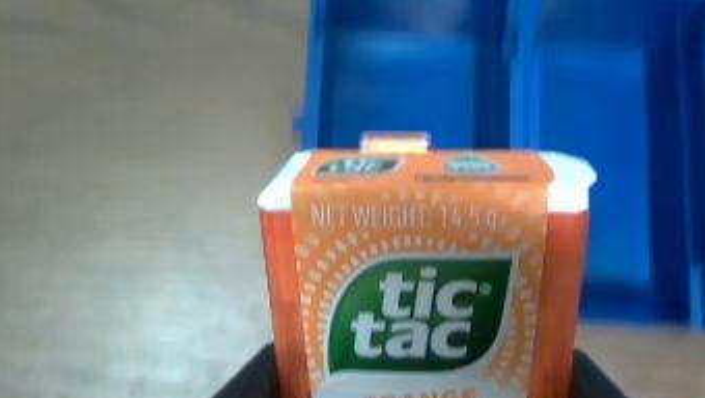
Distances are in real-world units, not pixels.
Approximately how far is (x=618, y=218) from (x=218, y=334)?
0.737 feet

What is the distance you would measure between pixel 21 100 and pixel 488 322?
1.204 ft

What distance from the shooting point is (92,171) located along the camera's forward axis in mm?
373

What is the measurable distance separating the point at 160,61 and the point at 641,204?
0.281 m

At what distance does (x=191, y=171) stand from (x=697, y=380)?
0.973ft

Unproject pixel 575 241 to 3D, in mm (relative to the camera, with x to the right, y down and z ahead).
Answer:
(24, 4, 70)

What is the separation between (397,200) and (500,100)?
25.7 centimetres

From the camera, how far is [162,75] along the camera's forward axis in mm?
379

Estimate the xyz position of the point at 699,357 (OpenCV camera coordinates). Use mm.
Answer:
(189, 87, 358)

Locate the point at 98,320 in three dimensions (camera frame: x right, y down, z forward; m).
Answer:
(-0.129, 0.061, 0.364)

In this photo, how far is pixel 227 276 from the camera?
0.366 metres

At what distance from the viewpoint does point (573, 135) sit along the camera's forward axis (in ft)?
1.216

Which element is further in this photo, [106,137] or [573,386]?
[106,137]

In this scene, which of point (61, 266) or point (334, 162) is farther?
point (61, 266)

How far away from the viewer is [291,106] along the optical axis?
37.7 cm

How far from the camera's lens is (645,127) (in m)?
0.370

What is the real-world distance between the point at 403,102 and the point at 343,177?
308mm

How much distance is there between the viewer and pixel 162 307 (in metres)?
0.364

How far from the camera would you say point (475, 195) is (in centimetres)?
6.9

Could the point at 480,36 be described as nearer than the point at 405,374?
No

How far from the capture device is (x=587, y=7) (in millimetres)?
324
